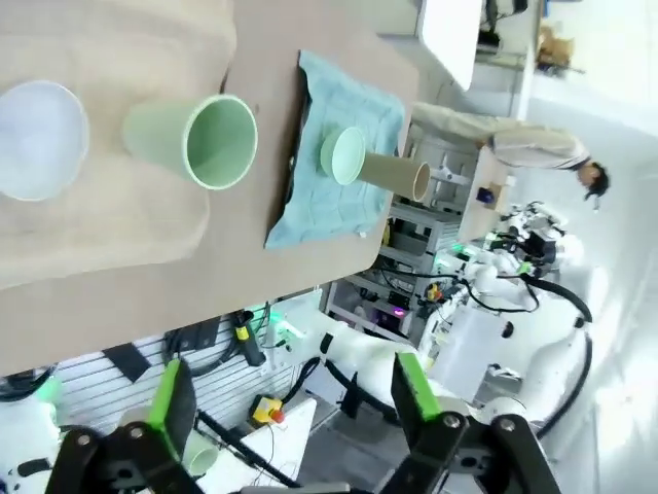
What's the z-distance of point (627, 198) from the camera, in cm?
Point (627, 198) sits about 325.6 cm away.
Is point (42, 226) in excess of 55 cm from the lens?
no
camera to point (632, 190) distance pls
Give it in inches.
That's 125.1 in.
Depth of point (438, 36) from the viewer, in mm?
Estimated at 1003 mm.
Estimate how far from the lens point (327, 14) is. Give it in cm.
Estimated at 59.9 cm.
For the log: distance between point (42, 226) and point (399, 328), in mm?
Around 2899 mm, point to point.
